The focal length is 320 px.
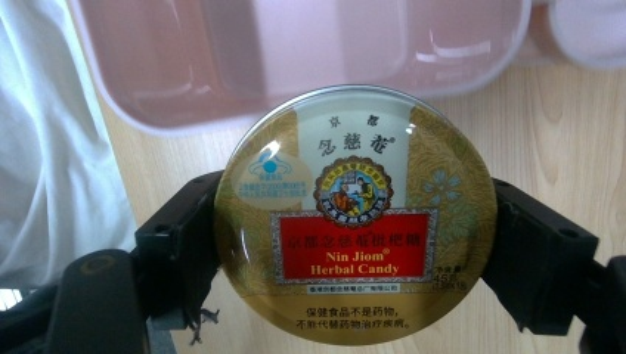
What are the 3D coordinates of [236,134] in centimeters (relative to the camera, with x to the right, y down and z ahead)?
(-6.0, -3.3, 25.3)

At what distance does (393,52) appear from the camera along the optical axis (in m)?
0.23

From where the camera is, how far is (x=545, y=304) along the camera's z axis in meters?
0.07

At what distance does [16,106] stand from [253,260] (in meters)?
0.28

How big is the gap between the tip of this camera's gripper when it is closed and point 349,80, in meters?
0.15

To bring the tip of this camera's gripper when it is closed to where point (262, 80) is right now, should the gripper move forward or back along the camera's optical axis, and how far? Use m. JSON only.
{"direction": "forward", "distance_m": 0.127}

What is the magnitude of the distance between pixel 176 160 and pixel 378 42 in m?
0.18

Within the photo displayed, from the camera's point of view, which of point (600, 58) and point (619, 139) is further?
point (619, 139)

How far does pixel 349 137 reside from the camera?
2.82 inches

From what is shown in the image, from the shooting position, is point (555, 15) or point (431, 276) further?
point (555, 15)

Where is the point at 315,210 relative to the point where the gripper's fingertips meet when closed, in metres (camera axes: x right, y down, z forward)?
(-0.008, 0.001, -0.036)

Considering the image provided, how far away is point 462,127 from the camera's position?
248 millimetres

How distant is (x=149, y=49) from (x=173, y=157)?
89mm

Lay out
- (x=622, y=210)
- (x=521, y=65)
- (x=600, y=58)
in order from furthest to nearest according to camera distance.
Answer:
(x=622, y=210) → (x=521, y=65) → (x=600, y=58)

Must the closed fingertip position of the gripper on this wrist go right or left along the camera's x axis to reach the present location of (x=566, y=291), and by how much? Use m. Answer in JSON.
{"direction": "right", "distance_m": 0.044}

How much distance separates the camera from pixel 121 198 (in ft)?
0.93

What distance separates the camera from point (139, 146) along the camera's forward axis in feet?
0.84

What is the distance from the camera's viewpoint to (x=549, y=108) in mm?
242

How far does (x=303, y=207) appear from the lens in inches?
3.01

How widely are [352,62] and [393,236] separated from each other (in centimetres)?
18.5

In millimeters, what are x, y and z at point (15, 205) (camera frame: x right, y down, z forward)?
(-252, 25, 270)

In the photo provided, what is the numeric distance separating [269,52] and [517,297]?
214 millimetres

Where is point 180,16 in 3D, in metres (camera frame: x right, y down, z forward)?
(-0.094, -0.115, 0.229)

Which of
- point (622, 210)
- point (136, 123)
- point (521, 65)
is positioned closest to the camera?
point (136, 123)

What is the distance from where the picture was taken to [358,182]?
0.243 ft

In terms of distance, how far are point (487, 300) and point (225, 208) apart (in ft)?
0.99

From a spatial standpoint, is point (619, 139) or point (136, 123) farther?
point (619, 139)
